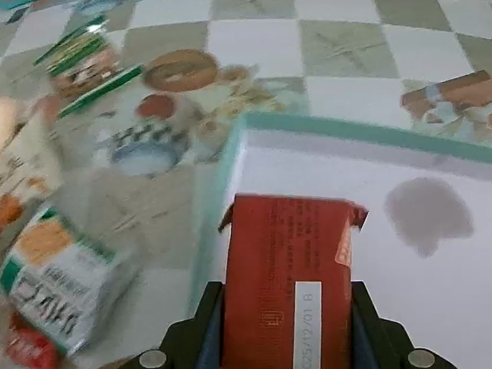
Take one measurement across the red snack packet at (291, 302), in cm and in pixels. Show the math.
Real size ≈ 3.7 cm
Edge pixels: (224, 300), (349, 304)
Apparent size = √((349 − 224)² + (304 − 300)²) = 125 px
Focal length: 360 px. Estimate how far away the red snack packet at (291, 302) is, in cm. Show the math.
Distance = focal length × real size ÷ apparent size = 360 × 3.7 ÷ 125 = 10.7 cm
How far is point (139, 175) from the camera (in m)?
0.198
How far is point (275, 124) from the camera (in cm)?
18.4
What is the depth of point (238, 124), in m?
0.179
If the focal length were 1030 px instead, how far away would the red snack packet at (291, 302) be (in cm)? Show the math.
Distance = focal length × real size ÷ apparent size = 1030 × 3.7 ÷ 125 = 30.5 cm
